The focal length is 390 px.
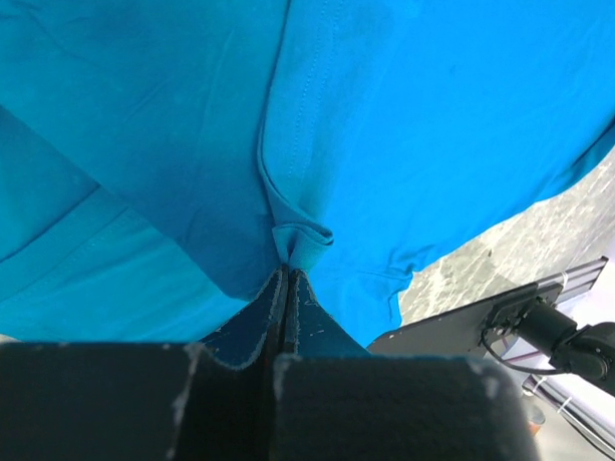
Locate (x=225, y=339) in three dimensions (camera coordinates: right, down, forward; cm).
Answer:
(-1.7, 2.2, 8.1)

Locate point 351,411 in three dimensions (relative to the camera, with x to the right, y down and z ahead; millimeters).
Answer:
(3, 14, 30)

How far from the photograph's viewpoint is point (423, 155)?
289 mm

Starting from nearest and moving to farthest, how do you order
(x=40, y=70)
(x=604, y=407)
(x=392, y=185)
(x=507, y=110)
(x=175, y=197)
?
(x=40, y=70) → (x=175, y=197) → (x=392, y=185) → (x=507, y=110) → (x=604, y=407)

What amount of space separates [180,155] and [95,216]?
0.047 m

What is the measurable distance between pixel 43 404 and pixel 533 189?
18.19 inches

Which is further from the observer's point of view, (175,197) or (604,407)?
(604,407)

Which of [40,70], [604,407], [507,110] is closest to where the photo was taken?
[40,70]

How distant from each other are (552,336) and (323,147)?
48.7 cm

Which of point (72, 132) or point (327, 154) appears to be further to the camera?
point (327, 154)

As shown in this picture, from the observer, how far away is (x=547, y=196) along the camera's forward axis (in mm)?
424

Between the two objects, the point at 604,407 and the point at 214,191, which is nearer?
the point at 214,191

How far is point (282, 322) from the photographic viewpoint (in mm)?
96

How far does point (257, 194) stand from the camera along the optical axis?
0.215m

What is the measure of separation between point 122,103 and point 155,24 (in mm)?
35

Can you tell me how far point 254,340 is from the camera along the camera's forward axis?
81 millimetres

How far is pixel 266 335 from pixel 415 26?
0.215 m

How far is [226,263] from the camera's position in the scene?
0.729ft

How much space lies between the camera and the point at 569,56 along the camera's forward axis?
332mm

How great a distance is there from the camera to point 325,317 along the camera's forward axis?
9.6cm

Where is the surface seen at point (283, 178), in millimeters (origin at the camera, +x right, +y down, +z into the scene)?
(-13, -29, 218)

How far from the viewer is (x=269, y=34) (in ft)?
0.595

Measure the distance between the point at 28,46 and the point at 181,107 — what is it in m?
0.058
